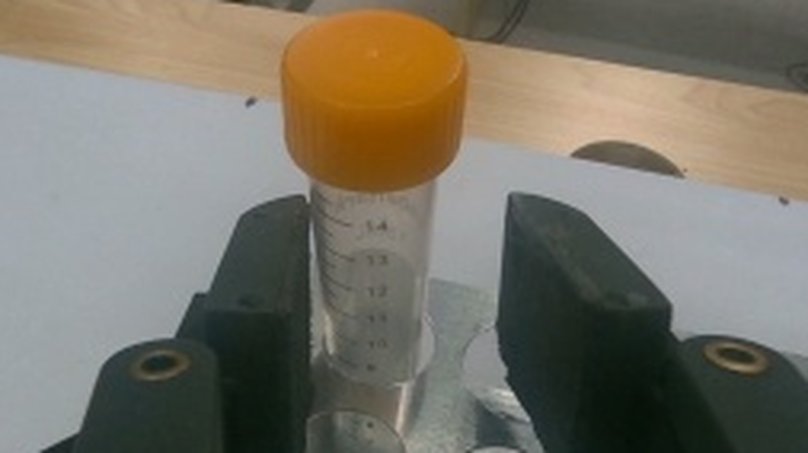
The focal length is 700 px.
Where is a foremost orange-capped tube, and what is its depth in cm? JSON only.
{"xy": [375, 62], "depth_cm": 7.6}
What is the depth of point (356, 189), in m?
0.078
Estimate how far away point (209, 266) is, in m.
0.222
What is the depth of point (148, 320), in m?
0.208
